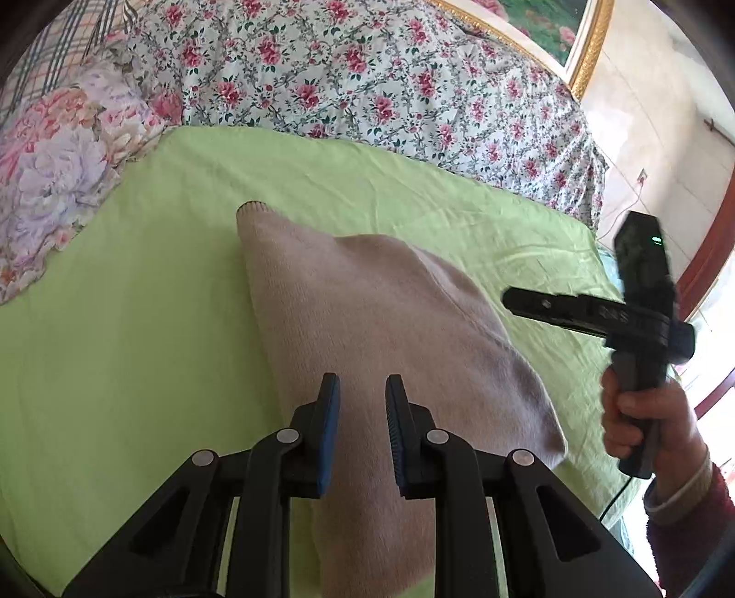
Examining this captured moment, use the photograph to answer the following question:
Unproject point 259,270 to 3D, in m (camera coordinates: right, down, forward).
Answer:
(-0.085, -0.032, 0.221)

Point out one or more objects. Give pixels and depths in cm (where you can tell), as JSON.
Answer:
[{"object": "green sheet", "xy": [115, 345]}, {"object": "folded beige garment", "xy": [367, 331], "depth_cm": 20.4}]

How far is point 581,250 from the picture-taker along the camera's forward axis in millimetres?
666

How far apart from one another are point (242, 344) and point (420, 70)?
1.796 feet

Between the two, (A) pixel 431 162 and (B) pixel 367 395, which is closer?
(B) pixel 367 395

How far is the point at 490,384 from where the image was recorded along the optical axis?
8.24 inches

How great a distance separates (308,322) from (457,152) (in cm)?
55.6

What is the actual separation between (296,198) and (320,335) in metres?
0.251

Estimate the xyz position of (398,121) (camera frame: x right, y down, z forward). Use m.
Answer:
(0.069, -0.368, 0.468)

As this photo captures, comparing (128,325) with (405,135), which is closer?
(128,325)

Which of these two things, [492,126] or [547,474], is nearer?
[547,474]

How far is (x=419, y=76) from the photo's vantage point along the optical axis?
397 mm

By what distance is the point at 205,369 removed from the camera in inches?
7.75

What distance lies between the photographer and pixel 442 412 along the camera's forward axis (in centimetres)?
18.2

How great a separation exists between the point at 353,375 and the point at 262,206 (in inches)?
8.01

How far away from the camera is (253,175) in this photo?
356 millimetres

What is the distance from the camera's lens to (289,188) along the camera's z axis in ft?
1.208

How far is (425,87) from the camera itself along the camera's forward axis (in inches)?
16.41
